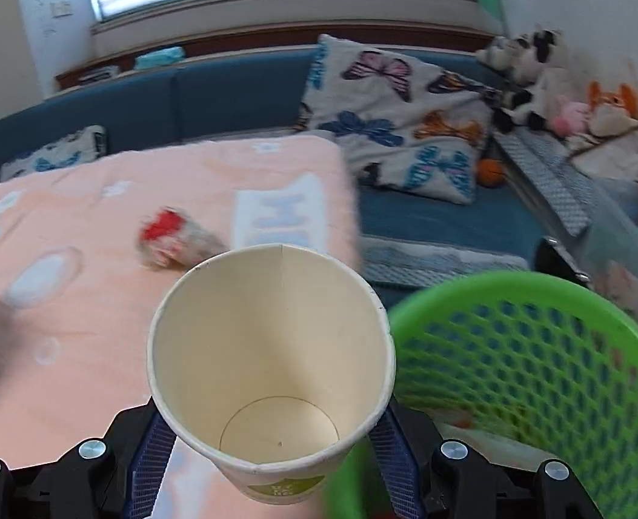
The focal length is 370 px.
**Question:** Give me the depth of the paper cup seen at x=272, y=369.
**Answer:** 137 mm

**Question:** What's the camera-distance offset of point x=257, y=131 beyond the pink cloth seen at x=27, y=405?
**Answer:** 1014 mm

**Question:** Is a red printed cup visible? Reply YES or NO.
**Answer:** NO

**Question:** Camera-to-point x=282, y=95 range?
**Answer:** 1139 mm

